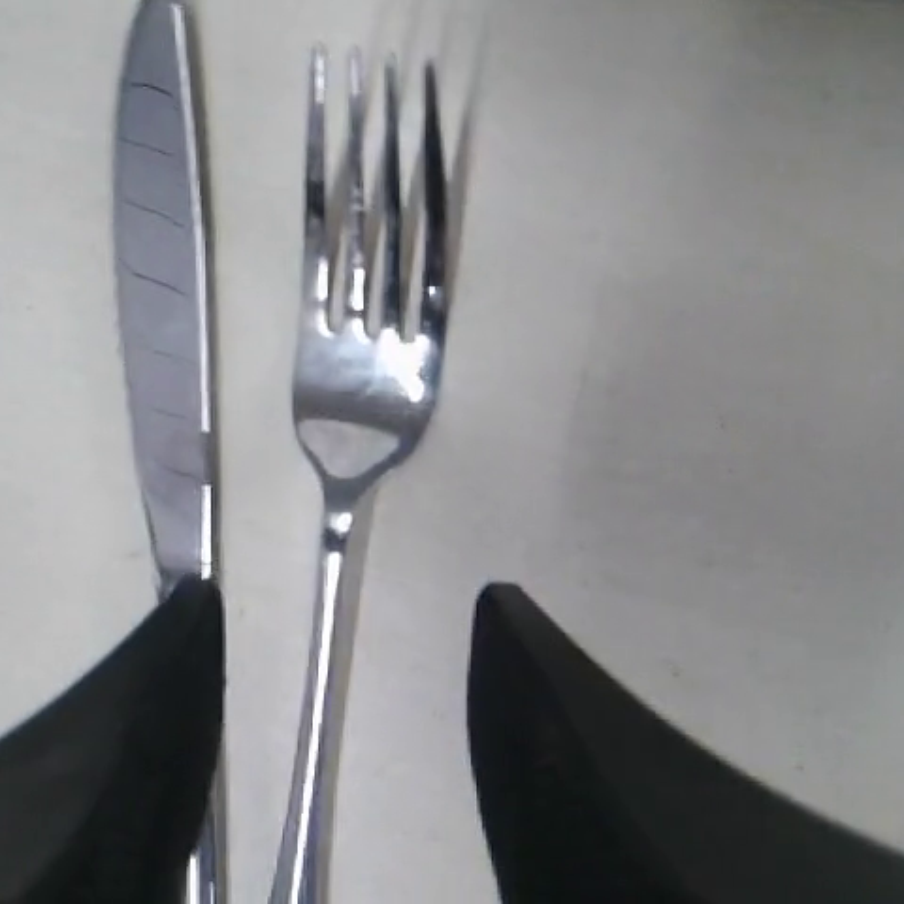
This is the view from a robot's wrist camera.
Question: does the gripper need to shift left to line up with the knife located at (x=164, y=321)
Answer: Yep

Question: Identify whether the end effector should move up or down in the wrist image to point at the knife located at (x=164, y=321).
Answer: Up

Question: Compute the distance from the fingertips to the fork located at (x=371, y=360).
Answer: 5.8 cm

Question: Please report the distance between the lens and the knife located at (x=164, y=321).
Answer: 16.6 cm

